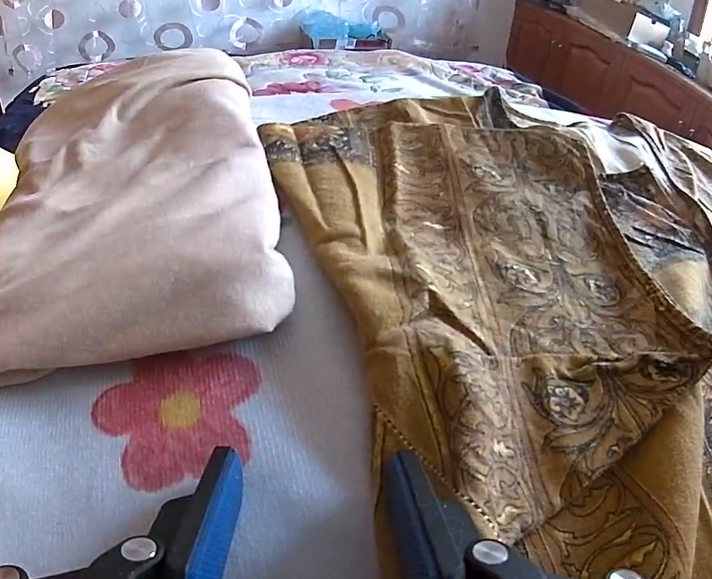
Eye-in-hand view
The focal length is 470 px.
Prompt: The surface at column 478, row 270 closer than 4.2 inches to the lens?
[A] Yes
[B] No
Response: B

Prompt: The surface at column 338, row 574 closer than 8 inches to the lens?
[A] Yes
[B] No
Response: A

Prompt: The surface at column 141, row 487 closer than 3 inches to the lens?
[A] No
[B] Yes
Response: A

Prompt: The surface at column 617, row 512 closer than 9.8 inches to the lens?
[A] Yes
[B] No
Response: A

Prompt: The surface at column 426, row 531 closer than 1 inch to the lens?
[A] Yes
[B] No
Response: B

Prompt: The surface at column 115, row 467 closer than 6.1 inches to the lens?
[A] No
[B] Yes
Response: B

